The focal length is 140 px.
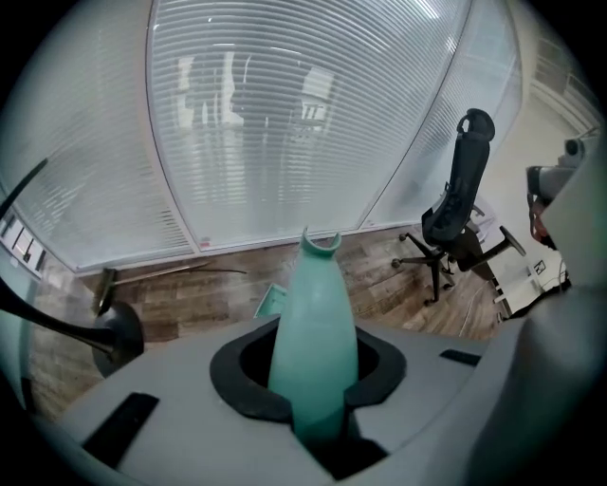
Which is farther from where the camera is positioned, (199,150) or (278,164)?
(278,164)

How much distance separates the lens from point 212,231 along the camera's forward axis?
2.060 ft

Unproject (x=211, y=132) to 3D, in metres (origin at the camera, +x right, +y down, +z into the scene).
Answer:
(-0.282, -0.332, 0.322)

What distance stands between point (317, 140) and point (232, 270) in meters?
0.716

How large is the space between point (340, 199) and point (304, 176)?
28.8cm

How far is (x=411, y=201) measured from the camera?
1.074 metres

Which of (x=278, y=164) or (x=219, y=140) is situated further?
(x=278, y=164)

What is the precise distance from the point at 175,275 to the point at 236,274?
334mm

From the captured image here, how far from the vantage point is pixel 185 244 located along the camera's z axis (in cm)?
60.1

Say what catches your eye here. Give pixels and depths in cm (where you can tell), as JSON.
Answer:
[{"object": "pan", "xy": [269, 302], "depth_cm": 65.4}, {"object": "teal handle", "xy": [316, 323]}]

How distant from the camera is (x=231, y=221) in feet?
2.075

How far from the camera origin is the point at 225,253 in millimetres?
744

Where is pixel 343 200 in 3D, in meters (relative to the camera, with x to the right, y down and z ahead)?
(0.226, -0.243, 0.798)

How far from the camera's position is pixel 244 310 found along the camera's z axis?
0.596 metres

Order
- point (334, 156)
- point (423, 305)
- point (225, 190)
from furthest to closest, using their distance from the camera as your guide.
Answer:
1. point (423, 305)
2. point (334, 156)
3. point (225, 190)

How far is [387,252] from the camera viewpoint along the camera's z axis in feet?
3.490

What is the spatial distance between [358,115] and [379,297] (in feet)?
3.103

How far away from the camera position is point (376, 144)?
1.801 ft
